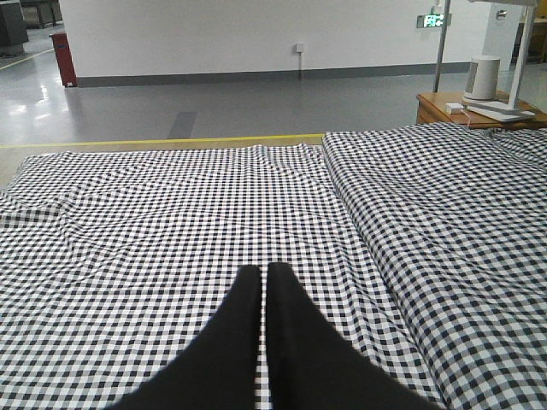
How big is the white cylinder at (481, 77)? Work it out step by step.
Physical size ≈ 18.2 cm
Edges: (479, 99), (485, 55)
Apparent size = sqrt((485 - 479)^2 + (99 - 55)^2) = 44 px
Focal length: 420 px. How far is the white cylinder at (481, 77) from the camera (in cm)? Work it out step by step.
Distance = focal length * physical size / apparent size = 420 * 18.2 / 44 = 173.7 cm
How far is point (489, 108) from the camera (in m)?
1.739
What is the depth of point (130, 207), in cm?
112.4
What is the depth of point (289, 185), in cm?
120.2
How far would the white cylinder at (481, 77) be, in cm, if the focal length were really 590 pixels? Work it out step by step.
Distance = focal length * physical size / apparent size = 590 * 18.2 / 44 = 244.0 cm
